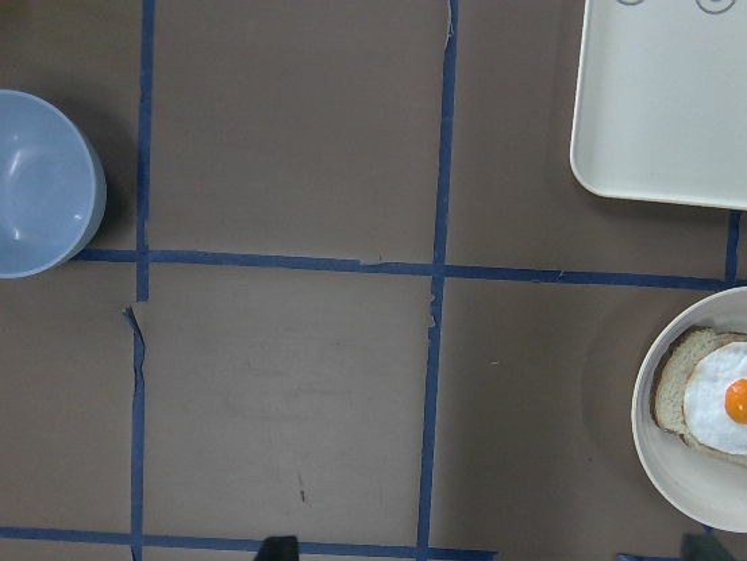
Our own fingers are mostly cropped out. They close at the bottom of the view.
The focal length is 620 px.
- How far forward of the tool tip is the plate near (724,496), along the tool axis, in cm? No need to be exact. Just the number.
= 35
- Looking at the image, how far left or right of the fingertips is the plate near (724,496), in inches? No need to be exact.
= right by 9
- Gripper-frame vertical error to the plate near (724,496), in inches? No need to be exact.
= down by 5
